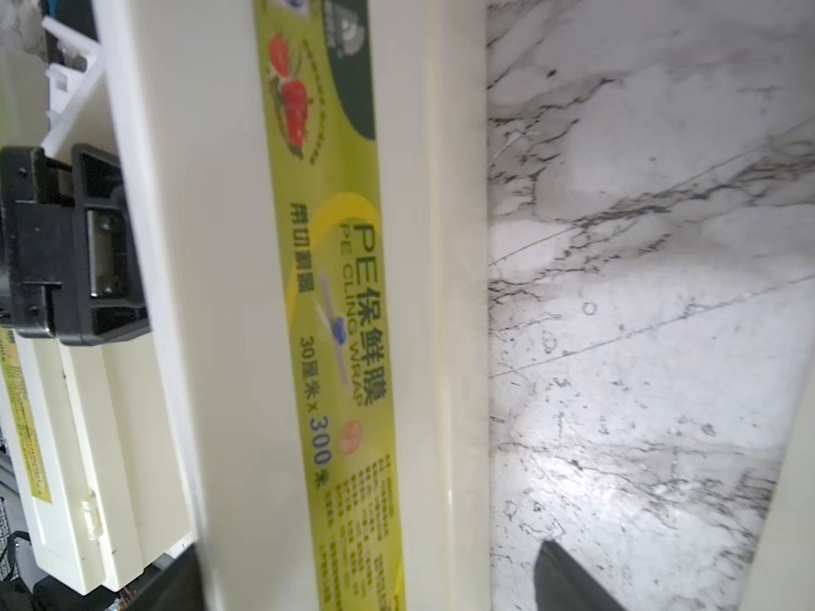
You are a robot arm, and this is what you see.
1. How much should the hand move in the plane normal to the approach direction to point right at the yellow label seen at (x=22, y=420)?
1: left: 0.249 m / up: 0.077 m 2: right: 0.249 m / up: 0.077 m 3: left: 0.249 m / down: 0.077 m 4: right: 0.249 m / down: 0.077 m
3: left: 0.249 m / down: 0.077 m
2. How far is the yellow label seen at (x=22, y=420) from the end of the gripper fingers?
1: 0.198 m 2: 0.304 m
2: 0.304 m
